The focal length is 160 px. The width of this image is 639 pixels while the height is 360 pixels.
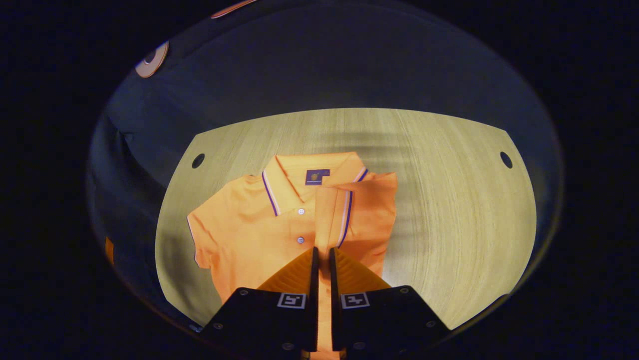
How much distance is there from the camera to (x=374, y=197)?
7.79 inches

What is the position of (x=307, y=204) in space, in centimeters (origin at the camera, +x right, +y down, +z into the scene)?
(-1.9, 3.5, 24.2)

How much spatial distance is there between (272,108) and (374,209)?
357 millimetres

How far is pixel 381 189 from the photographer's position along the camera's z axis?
0.676 ft

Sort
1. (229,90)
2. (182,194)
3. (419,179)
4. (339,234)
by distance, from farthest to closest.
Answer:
1. (182,194)
2. (229,90)
3. (419,179)
4. (339,234)

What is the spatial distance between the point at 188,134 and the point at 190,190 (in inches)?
11.92

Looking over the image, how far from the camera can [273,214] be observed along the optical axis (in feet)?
0.803

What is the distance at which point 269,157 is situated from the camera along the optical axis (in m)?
0.315

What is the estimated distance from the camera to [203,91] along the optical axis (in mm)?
255

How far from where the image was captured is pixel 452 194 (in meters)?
0.216

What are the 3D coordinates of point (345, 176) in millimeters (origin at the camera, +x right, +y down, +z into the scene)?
(40, -13, 250)

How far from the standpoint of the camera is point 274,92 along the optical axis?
0.970ft

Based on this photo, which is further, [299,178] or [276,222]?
[299,178]

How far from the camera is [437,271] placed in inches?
6.42

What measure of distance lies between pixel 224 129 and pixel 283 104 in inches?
8.60

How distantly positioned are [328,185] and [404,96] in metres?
0.287

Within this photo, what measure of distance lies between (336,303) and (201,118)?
1.898ft

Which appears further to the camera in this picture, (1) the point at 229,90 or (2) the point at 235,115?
(2) the point at 235,115

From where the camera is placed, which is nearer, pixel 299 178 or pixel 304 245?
pixel 304 245

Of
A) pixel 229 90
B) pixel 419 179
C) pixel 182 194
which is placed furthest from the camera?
pixel 182 194

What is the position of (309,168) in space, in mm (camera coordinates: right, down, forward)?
(-19, -30, 277)

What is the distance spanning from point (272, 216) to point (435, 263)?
0.916 ft

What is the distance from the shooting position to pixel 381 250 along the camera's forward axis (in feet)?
0.606
